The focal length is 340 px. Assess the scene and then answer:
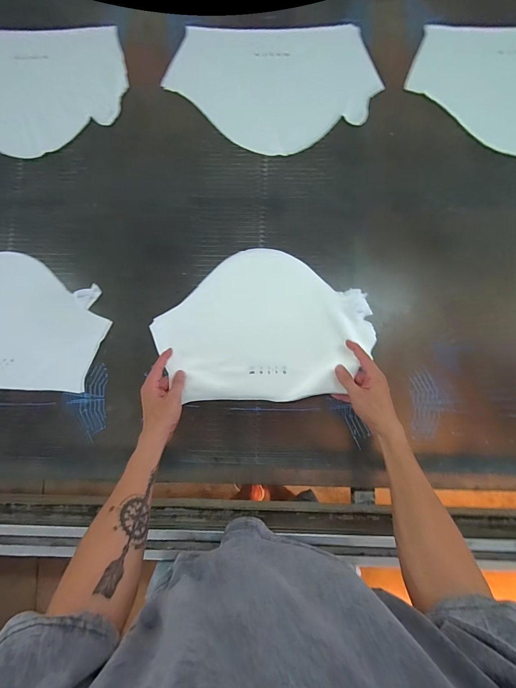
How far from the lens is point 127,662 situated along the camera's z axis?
0.971 feet

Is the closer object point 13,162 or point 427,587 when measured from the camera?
point 427,587

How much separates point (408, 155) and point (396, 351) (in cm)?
37.6

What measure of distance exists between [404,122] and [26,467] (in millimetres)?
985

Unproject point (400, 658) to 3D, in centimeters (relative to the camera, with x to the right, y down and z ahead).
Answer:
(10.6, 23.5, 25.3)

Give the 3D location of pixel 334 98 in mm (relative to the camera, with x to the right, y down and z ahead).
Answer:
(155, -500, 692)

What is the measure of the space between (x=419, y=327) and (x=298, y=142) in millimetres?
439

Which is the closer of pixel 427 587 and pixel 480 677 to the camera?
pixel 480 677

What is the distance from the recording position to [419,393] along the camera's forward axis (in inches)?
25.05

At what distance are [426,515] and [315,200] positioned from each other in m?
0.554

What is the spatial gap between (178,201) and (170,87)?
0.823 feet

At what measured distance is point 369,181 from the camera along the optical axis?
656 millimetres

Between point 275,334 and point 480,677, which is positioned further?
point 275,334

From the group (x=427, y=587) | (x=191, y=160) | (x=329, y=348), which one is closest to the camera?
(x=427, y=587)

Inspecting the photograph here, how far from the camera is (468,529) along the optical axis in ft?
2.039

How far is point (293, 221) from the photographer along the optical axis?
0.658 meters

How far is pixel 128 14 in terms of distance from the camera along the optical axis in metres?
0.736

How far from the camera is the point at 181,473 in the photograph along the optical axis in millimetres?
634

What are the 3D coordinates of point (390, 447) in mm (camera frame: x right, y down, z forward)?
(198, 154, 507)

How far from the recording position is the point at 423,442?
24.95 inches

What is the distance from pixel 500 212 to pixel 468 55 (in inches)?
13.30

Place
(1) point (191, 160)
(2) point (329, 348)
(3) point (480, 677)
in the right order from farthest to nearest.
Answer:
(1) point (191, 160) → (2) point (329, 348) → (3) point (480, 677)

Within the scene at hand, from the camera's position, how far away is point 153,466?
1.661 ft
